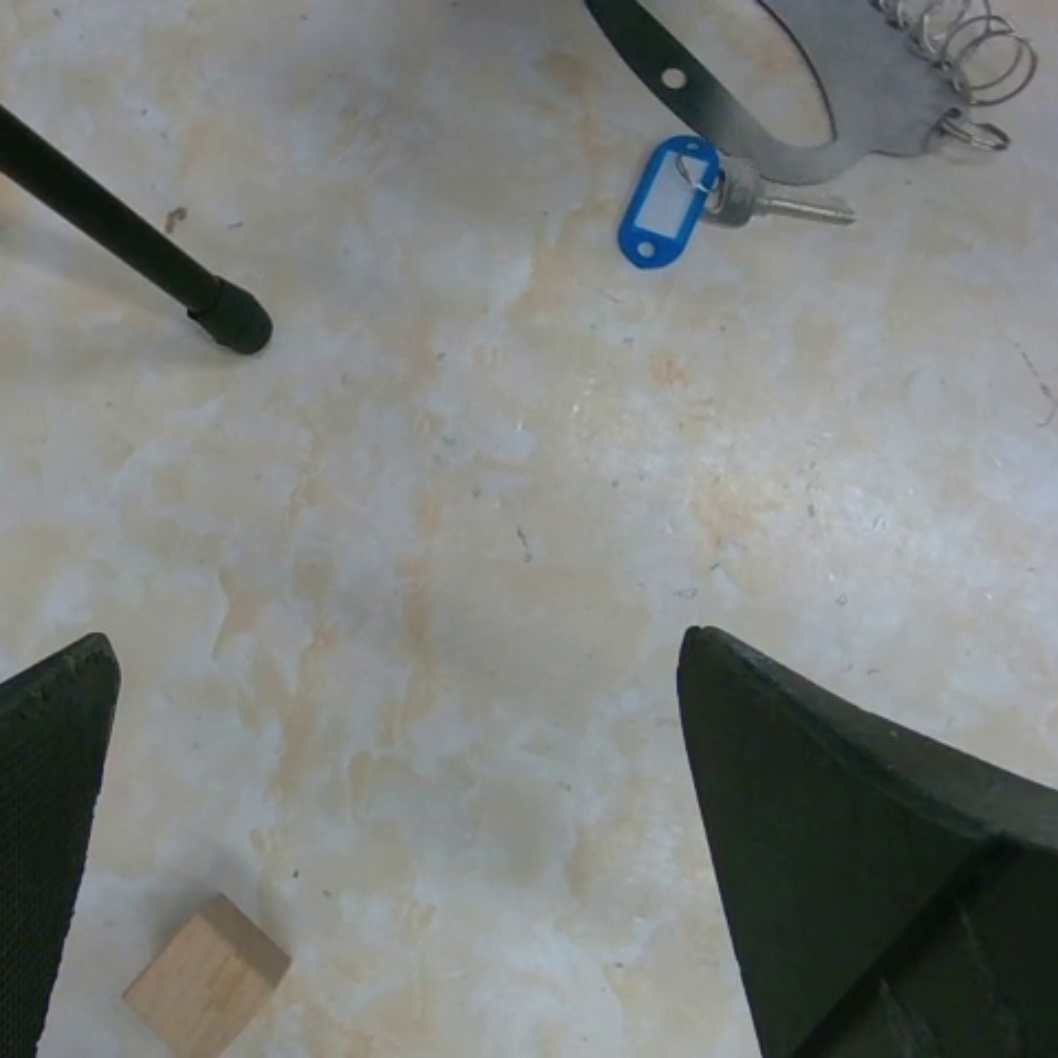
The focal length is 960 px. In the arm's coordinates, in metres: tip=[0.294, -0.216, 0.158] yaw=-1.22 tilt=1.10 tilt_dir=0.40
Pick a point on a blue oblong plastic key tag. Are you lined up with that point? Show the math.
Blue oblong plastic key tag: pixel (668, 199)
Spot straight below the gripper: (447, 700)
Error right in the image ≈ 0.075 m
Error up in the image ≈ 0.163 m
Image right, in the arm's axes = (cos(yaw), sin(yaw)) = (cos(-1.22), sin(-1.22)) = (0.344, -0.939)
Image up, in the arm's axes = (-sin(yaw), cos(yaw)) = (0.939, 0.344)
Move = error right × image right + error up × image up = 0.075 × (0.344, -0.939) + 0.163 × (0.939, 0.344) = (0.179, -0.014) m
New position = tip + move = (0.294, -0.216) + (0.179, -0.014) = (0.473, -0.230) m
Distance to move = √(0.179² + (-0.014)²) = 0.180 m
Lined up (within 0.02 m)? 0.180 ≥ 0.02, so no
